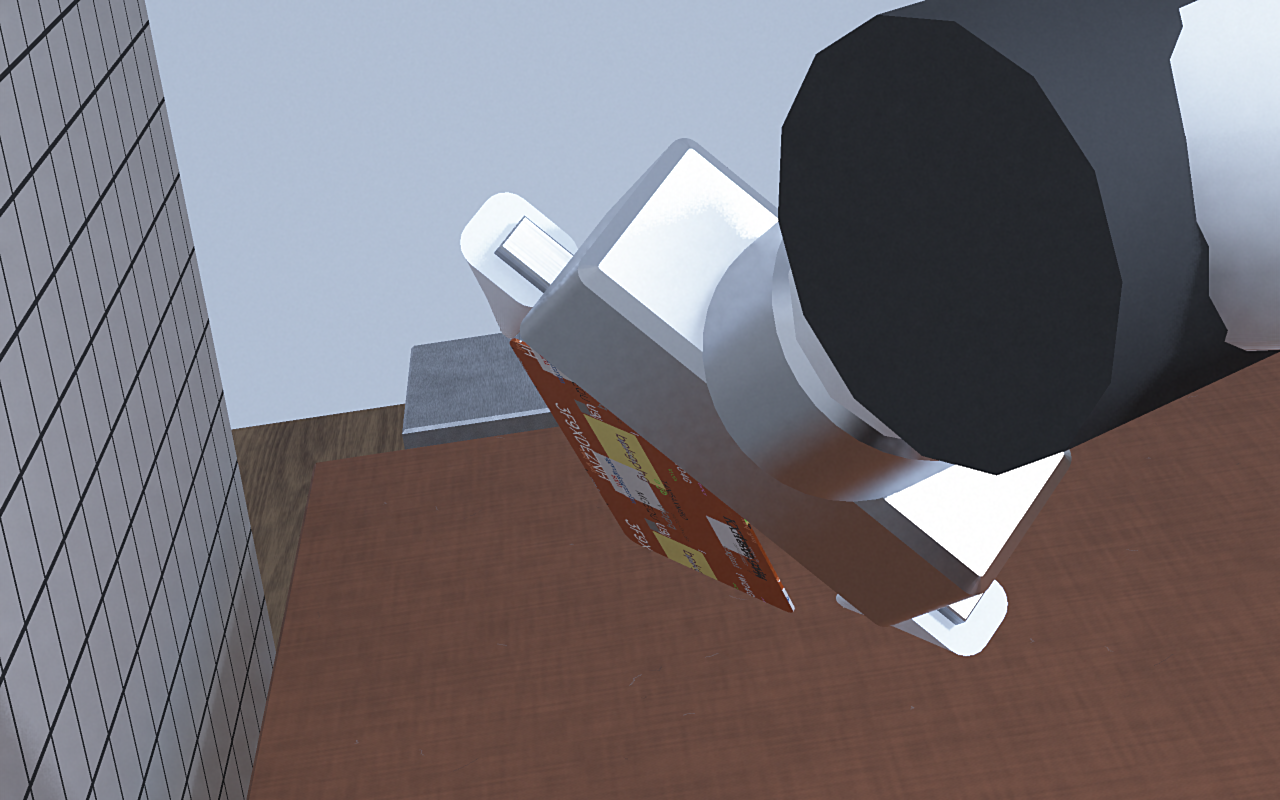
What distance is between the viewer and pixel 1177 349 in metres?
0.342

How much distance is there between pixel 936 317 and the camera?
0.358 meters

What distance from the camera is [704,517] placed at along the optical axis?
1.952 feet

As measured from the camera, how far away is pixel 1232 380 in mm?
1412

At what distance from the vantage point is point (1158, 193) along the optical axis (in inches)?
13.07

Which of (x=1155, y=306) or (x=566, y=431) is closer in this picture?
(x=1155, y=306)

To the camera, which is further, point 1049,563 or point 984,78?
point 1049,563

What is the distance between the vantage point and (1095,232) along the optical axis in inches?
12.93

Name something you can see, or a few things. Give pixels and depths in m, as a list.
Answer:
- card (654,490): 0.601 m

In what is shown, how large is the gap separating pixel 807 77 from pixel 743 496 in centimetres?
16.4

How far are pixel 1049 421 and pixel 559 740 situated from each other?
2.528ft

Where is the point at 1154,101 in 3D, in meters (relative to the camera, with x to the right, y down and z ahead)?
(0.069, -0.040, 0.336)

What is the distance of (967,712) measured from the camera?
106.8 cm

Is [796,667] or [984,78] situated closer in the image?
[984,78]

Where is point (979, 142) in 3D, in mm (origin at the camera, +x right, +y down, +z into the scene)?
(46, -35, 340)

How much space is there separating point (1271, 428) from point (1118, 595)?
0.221m

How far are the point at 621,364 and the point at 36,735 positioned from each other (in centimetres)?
50.2

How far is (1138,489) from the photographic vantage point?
50.33 inches
